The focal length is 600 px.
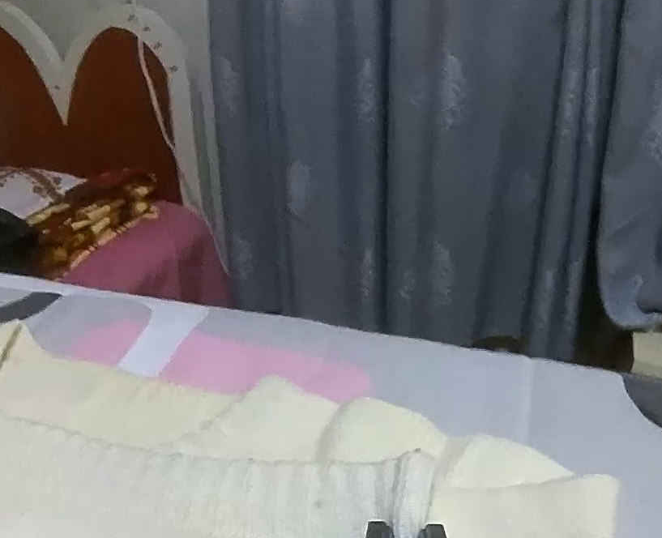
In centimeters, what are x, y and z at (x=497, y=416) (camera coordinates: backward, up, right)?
(-20.8, -5.3, 6.1)

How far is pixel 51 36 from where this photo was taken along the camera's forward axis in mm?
1383

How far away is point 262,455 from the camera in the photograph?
202 mm

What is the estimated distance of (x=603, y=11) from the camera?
88.5 centimetres

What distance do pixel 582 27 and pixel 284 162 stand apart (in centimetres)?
60.2

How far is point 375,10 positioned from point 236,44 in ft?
0.969

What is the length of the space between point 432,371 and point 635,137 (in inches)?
33.34

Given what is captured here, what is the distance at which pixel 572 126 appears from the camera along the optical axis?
96.8 centimetres

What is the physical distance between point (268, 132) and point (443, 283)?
460 millimetres

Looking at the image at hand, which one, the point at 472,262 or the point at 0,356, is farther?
the point at 472,262

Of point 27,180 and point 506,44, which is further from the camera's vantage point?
point 27,180

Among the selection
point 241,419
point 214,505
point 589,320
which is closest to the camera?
point 214,505

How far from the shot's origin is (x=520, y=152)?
1.059 m

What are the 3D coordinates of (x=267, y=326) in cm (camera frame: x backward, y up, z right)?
(-28.3, -2.6, -3.0)

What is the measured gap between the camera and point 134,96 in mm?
1313

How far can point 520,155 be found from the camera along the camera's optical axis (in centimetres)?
106.0

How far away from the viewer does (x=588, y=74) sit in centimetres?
92.8

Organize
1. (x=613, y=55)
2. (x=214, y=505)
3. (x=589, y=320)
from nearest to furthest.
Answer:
(x=214, y=505), (x=613, y=55), (x=589, y=320)

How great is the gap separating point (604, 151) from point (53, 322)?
928 millimetres

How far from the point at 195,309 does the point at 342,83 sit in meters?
0.859

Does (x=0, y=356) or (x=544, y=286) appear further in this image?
(x=544, y=286)

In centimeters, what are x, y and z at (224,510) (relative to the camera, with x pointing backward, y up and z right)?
(-15.1, -6.4, -3.0)

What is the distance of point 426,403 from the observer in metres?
0.218
